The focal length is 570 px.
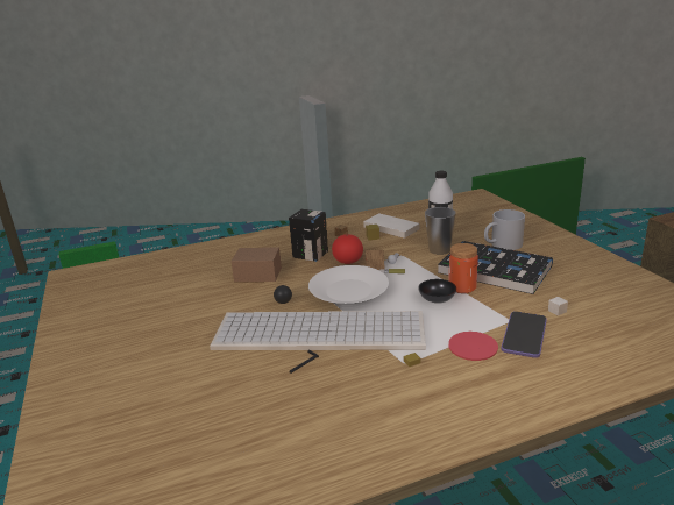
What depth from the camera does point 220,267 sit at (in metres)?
1.527

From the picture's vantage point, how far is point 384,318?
1.214m

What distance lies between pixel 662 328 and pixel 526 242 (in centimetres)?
46.6

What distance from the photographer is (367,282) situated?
4.560ft

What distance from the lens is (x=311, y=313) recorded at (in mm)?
1249

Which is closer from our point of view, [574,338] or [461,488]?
[574,338]

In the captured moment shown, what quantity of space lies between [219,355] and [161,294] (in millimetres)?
330

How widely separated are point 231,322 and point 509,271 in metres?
0.656

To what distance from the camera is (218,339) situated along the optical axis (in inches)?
46.42

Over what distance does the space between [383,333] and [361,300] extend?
5.33 inches

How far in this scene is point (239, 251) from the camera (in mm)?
1464

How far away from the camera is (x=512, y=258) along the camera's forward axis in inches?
55.79

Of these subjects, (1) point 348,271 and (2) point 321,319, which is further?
(1) point 348,271

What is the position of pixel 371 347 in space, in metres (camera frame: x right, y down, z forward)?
(0.069, 0.188, 1.135)

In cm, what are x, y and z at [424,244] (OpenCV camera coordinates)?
(24.1, -2.1, 157.9)

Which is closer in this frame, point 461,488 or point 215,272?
point 215,272

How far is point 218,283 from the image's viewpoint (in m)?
1.443

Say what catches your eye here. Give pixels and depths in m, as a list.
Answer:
- mug [506,229]: 1.494 m
- box [256,264]: 1.416 m
- book [506,268]: 1.374 m
